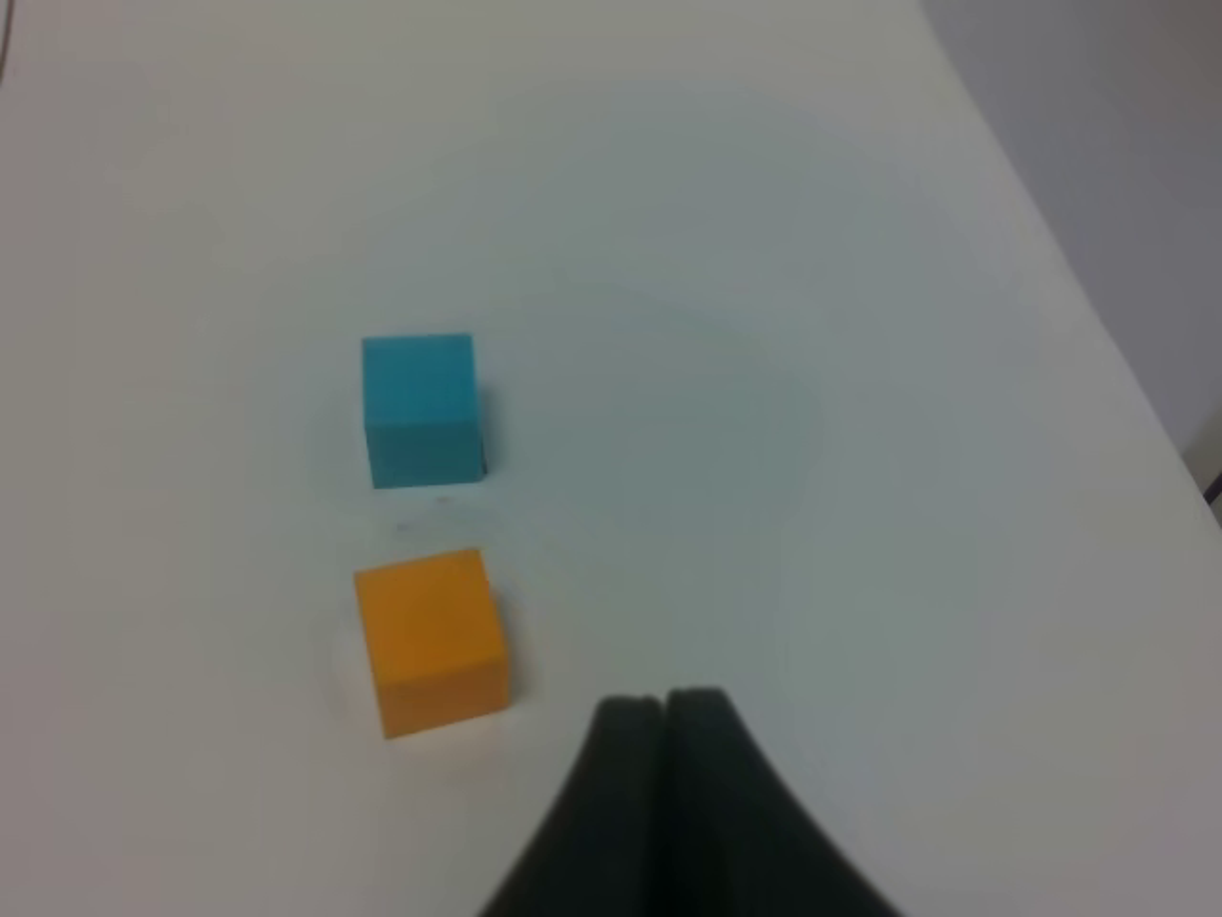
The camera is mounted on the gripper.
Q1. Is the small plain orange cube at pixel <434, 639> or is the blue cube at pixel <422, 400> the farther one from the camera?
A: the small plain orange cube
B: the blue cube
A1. B: the blue cube

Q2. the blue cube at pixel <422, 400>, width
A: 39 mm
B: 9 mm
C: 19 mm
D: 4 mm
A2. A: 39 mm

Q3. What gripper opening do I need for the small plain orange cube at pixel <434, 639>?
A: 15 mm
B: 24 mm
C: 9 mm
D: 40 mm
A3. D: 40 mm

